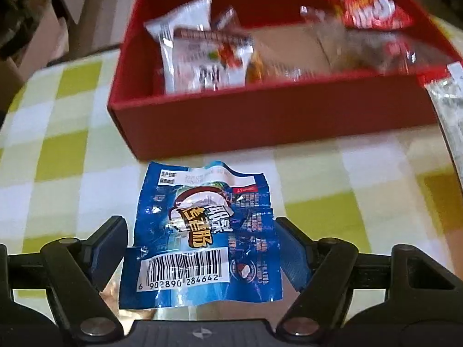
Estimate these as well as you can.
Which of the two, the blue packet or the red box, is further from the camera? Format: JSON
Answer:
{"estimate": "red box"}
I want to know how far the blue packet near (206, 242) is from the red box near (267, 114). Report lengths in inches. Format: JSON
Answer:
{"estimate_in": 5.3}
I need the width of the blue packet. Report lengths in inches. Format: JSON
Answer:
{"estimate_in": 2.4}
